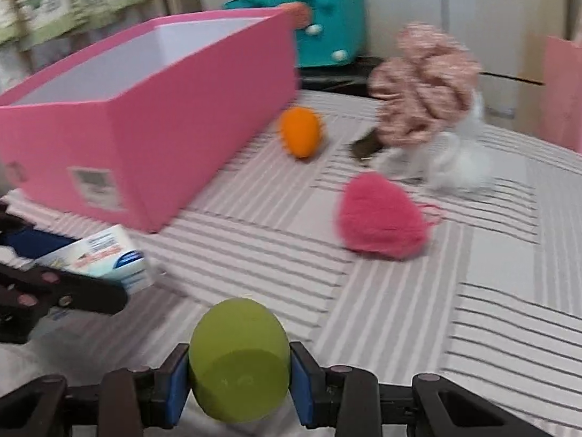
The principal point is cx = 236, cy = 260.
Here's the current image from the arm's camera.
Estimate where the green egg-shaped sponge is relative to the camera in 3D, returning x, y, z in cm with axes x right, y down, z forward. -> (0.0, 3.2, 12.2)
